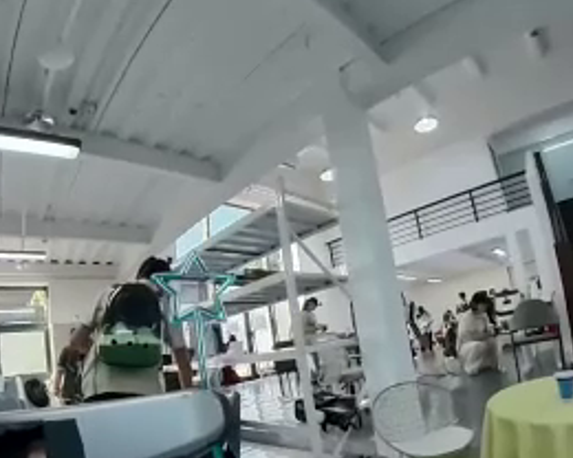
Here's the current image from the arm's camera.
<question>How far is the spot at [320, 80] from me, looking through this camera (m)? Just the number.</question>
<answer>2.32</answer>
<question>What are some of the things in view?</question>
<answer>People, a backpack, chairs, a round table, a pillar, metal shelving, a railing, ceiling lights</answer>
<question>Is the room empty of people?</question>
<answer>No, several people are there</answer>
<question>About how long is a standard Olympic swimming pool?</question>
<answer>50 metres</answer>
<question>Between the spot at [241, 157] and the spot at [569, 164], how much farther out is the latter (m)? Just the number.</question>
<answer>2.86</answer>
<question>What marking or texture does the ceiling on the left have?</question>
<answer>It has long parallel lines or ridges running across its panels.</answer>
<question>depth from camera for the spot at [358, 142]
Measure in m. Just the number.</question>
<answer>2.09</answer>
<question>Tell me the distance from the viewpoint to the cup at [565, 384]. Measure in m. Just the number.</question>
<answer>0.67</answer>
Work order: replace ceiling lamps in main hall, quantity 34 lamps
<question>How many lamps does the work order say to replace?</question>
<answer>34 lamps</answer>
